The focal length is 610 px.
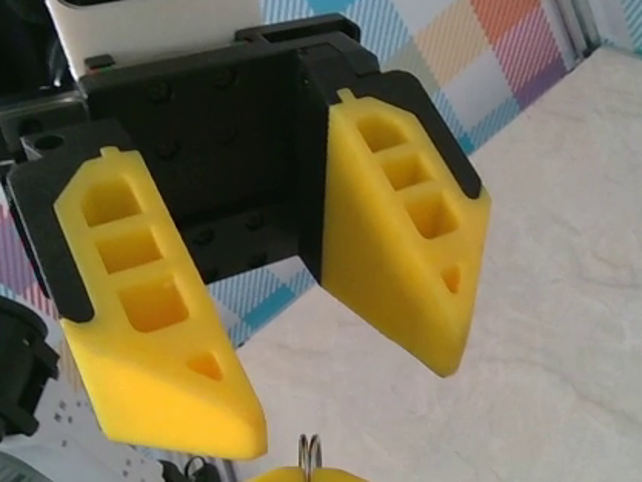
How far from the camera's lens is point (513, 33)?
85.7 cm

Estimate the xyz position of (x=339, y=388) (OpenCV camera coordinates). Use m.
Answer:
(0.022, 0.175, 0.707)

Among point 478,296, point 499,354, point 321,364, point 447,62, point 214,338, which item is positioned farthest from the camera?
point 447,62

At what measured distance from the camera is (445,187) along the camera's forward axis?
13.6cm

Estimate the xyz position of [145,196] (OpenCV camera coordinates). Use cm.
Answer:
(-3.5, -0.9, 11.9)

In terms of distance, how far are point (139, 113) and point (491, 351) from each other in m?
0.551

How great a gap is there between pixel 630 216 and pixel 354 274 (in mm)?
577

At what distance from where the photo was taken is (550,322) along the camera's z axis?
2.007 feet

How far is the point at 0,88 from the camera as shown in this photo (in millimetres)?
219

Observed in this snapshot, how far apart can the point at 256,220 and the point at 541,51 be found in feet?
2.710

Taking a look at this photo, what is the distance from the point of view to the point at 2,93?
0.219 meters

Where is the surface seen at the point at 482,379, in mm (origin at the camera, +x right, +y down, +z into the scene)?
(164, 141, 612)

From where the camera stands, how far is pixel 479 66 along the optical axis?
0.863 meters

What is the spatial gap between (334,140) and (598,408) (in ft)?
1.589

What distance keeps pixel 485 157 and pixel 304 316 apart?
0.325 meters

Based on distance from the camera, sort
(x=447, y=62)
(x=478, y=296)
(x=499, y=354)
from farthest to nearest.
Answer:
(x=447, y=62) > (x=478, y=296) > (x=499, y=354)

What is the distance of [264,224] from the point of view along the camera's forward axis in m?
0.179

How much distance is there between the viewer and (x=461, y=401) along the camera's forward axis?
60.9 centimetres

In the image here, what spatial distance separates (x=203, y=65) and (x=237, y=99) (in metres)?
0.013

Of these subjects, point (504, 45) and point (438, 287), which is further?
point (504, 45)

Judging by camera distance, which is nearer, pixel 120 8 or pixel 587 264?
pixel 120 8

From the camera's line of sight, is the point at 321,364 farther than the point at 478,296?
Yes

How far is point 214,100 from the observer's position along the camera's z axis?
150mm
